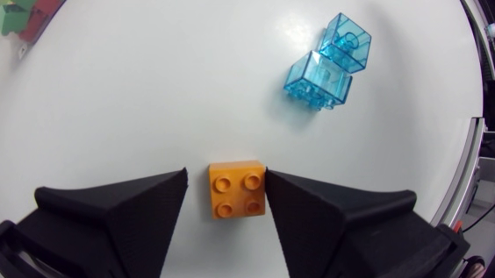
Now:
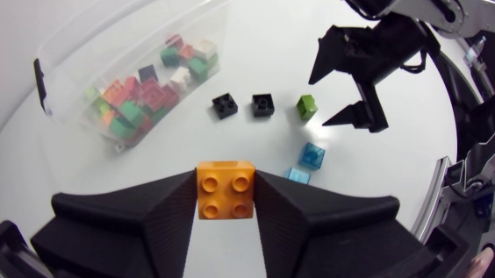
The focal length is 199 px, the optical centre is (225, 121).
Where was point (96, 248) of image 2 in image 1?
on the gripper
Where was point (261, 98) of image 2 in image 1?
out of view
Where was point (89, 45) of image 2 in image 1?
out of view
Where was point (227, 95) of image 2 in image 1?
out of view
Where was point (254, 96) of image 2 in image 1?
out of view
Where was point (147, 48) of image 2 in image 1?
out of view
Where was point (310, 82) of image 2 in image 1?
out of view
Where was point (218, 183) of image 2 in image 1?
moved
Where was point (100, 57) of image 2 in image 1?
out of view
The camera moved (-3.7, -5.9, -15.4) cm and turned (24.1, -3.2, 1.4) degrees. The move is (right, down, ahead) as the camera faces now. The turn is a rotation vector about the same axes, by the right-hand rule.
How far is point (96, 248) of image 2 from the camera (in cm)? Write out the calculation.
Match in image 1: it moves with the camera, so can't triangulate
Depth ≈ 3.5 cm
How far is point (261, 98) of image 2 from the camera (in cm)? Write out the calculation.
Match in image 1: out of view, so can't triangulate
Depth ≈ 32.5 cm
